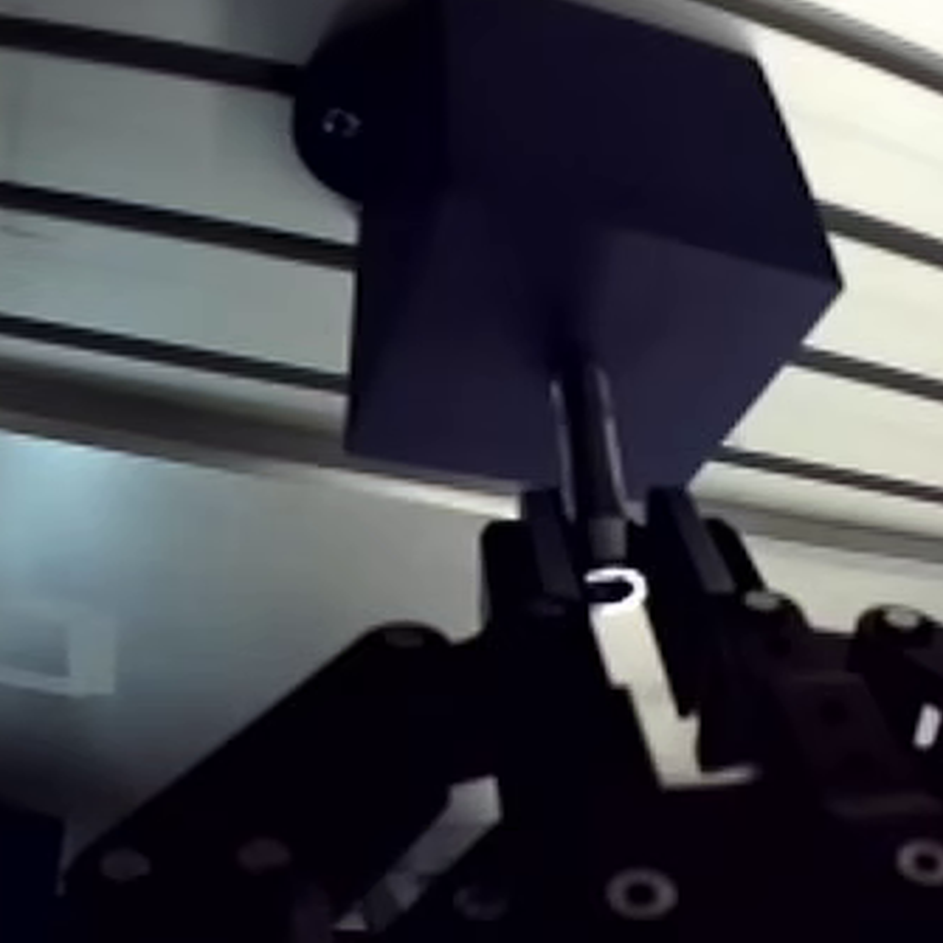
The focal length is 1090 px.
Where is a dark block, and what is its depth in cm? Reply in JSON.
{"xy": [555, 147], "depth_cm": 17.9}
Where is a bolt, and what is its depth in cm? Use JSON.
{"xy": [921, 859], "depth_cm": 8.0}
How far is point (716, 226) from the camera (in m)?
0.18
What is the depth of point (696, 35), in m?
0.22
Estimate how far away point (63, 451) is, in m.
0.32
